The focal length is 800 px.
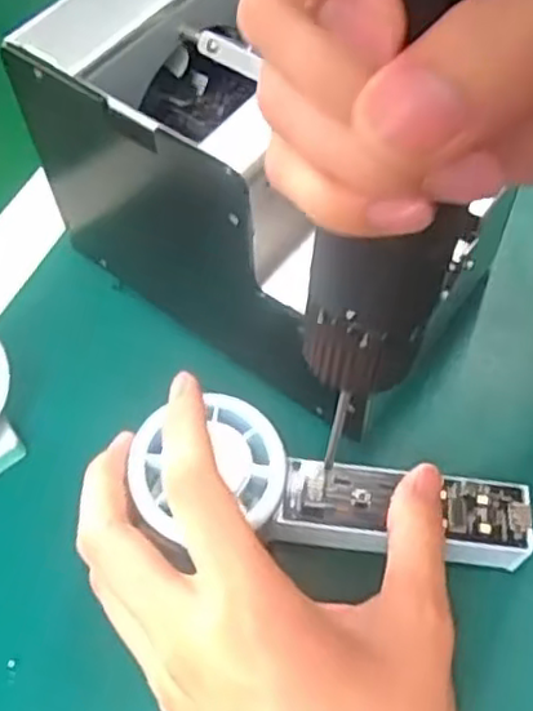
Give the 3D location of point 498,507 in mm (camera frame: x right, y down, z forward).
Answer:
(88, 57, 316)

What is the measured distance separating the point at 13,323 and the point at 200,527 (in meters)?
0.193

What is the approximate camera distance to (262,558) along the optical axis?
261 mm

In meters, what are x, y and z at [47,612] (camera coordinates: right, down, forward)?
(-0.090, 0.103, 0.341)

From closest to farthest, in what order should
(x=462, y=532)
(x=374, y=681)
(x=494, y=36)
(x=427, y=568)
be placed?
(x=494, y=36) → (x=374, y=681) → (x=427, y=568) → (x=462, y=532)

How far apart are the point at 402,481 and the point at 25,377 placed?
19.1 centimetres

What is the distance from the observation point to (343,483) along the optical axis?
0.316 metres

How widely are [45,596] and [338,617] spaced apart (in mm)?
138

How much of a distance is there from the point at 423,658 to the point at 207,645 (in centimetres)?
6.8

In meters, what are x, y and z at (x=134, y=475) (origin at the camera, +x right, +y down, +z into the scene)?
(-0.048, 0.043, 0.297)

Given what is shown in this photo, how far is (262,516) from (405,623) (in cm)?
6.0

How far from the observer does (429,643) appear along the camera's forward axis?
0.266 meters

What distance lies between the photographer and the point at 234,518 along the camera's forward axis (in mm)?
262

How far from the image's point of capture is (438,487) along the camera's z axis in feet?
1.005

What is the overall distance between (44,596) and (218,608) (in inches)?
4.91

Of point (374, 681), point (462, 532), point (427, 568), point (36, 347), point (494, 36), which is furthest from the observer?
point (36, 347)

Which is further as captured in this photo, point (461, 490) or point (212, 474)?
point (461, 490)

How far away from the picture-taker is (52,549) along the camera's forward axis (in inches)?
14.05

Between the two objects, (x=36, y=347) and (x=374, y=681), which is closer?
(x=374, y=681)

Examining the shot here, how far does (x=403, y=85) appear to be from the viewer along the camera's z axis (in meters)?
0.119

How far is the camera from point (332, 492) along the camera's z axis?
31.4cm

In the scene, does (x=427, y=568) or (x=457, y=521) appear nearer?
(x=427, y=568)

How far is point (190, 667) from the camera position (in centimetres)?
25.8
